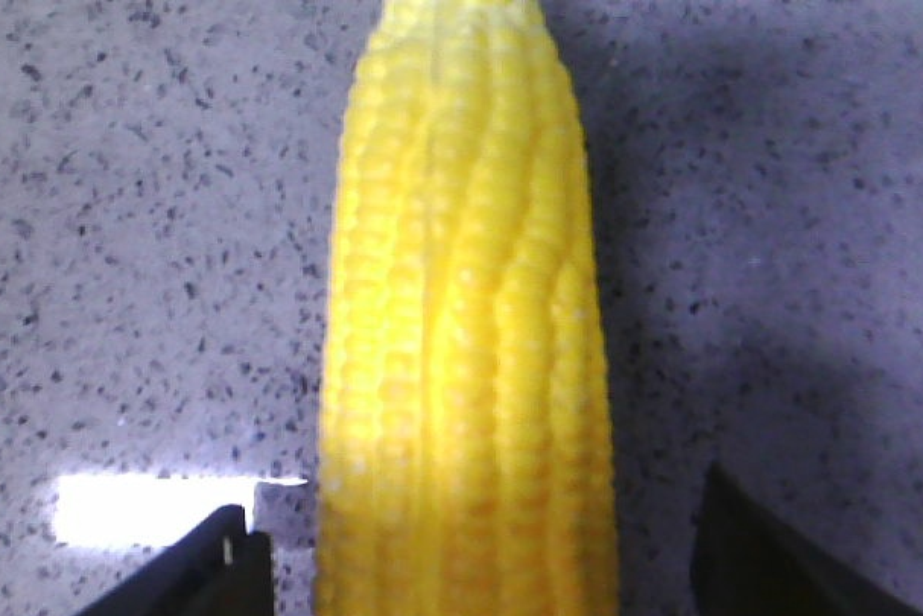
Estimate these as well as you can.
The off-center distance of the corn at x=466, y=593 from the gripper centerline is 0.1 inches to the left.
